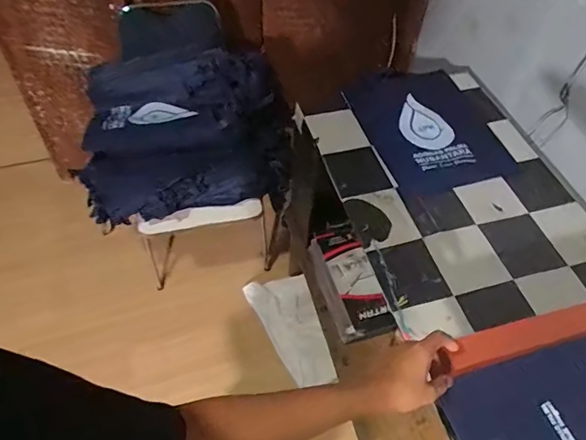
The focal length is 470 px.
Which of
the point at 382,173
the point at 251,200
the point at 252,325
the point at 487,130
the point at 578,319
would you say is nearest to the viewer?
the point at 578,319

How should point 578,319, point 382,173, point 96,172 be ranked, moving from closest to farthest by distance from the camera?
point 578,319 → point 382,173 → point 96,172

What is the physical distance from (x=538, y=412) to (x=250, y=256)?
132.5 centimetres

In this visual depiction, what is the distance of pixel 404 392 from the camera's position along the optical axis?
0.542 metres

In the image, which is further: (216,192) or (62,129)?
(62,129)

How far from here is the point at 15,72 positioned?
1689 millimetres

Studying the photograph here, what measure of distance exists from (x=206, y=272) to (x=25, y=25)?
1024 millimetres

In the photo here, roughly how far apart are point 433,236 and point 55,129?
1.501 m

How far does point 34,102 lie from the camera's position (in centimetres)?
174.7

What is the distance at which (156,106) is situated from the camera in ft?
4.607

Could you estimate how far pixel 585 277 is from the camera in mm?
922

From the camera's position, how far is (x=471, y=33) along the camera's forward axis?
1.444 m

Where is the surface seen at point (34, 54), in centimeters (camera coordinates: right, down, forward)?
(-86.7, -55.4, 156.7)

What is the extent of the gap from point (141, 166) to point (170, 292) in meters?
0.669

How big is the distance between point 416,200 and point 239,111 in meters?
0.622

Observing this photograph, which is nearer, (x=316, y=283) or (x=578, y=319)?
(x=578, y=319)

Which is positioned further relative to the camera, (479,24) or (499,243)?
(479,24)

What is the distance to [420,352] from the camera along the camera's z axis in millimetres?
574

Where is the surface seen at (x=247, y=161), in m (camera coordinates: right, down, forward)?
(-0.140, -0.180, 1.451)

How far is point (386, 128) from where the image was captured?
1.139m

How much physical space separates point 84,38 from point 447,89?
1129 millimetres

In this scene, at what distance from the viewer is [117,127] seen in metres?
1.321

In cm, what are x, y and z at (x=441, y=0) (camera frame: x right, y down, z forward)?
(49.6, -73.1, 155.5)
